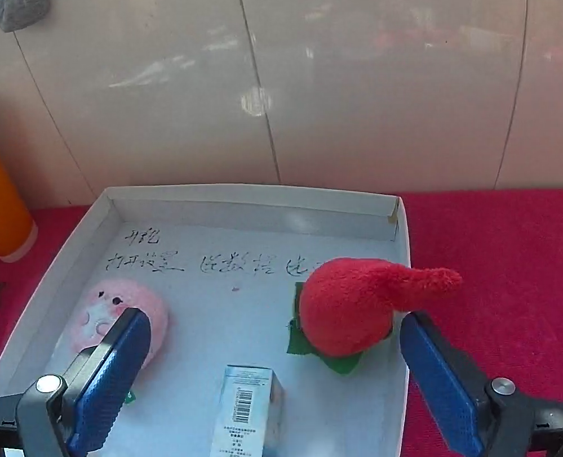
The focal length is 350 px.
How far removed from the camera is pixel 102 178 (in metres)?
0.306

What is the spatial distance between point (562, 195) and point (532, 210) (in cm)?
5.0

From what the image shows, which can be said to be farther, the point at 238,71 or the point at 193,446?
the point at 238,71

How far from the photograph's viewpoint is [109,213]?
28.4 centimetres

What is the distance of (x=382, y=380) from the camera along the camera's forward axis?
0.584 feet

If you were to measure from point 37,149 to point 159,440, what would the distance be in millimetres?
292

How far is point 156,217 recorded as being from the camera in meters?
0.289

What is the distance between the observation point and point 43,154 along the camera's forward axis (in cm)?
28.7

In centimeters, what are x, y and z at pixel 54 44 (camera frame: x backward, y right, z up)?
(-20.3, -17.9, 14.6)

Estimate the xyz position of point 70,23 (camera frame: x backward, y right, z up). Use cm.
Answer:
(-19.2, -15.8, 15.5)

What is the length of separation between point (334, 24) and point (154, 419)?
272 mm

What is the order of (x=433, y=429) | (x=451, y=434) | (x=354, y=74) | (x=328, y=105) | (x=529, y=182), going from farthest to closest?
1. (x=529, y=182)
2. (x=328, y=105)
3. (x=354, y=74)
4. (x=433, y=429)
5. (x=451, y=434)

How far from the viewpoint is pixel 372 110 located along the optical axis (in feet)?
0.772

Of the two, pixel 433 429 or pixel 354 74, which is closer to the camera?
pixel 433 429

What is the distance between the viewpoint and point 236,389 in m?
0.154

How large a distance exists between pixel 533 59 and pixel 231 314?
286 millimetres

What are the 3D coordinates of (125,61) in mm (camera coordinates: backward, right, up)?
(-218, -116, 125)

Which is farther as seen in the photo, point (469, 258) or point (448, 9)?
point (469, 258)

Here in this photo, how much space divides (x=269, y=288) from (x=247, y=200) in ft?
0.223

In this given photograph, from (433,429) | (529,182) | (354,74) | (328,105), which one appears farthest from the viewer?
(529,182)

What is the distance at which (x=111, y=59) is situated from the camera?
217 millimetres

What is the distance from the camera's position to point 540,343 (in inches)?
6.71

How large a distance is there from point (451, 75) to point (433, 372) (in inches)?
8.06
